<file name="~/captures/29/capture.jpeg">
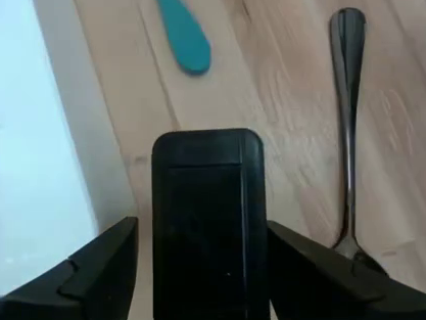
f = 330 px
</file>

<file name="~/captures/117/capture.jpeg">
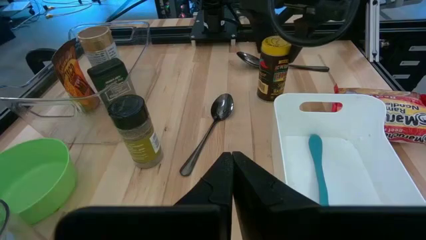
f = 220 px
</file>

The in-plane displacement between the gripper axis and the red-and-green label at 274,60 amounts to 87 mm to the right and 30 mm up.
